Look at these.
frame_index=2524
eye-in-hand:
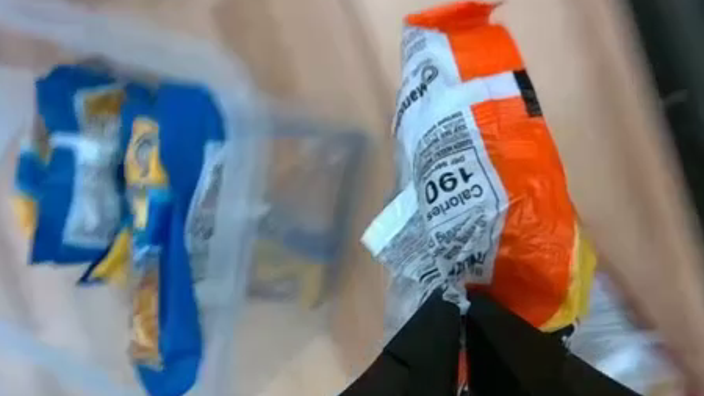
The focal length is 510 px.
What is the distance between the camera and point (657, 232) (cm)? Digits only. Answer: 25.0
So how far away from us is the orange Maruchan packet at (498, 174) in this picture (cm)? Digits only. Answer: 10.3
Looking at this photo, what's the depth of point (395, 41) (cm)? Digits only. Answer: 29.9
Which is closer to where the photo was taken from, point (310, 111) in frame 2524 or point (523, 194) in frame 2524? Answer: point (523, 194) in frame 2524
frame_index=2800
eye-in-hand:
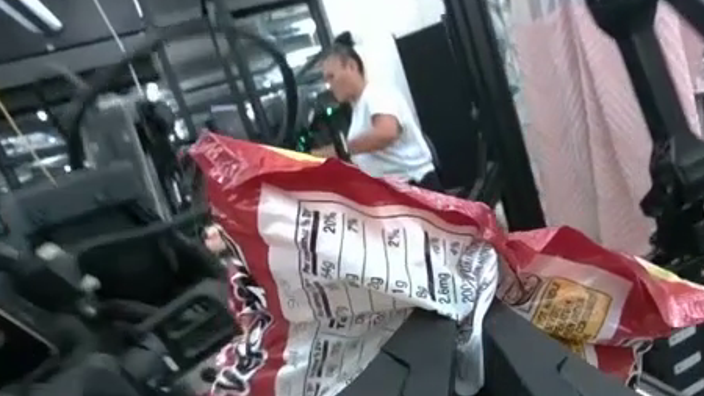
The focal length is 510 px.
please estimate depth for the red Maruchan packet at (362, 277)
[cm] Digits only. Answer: 9.3
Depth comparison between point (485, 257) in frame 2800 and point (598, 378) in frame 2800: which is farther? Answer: point (485, 257) in frame 2800
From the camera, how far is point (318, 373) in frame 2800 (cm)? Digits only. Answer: 9.9
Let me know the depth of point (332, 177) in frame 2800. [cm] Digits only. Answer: 10.0
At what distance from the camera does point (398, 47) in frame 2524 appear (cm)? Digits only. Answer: 29.9
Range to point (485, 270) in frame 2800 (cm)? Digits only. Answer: 9.5
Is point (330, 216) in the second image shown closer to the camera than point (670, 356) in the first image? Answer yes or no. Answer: Yes.
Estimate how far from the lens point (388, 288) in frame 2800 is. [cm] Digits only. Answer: 9.2
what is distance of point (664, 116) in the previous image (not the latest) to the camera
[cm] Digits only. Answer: 24.4
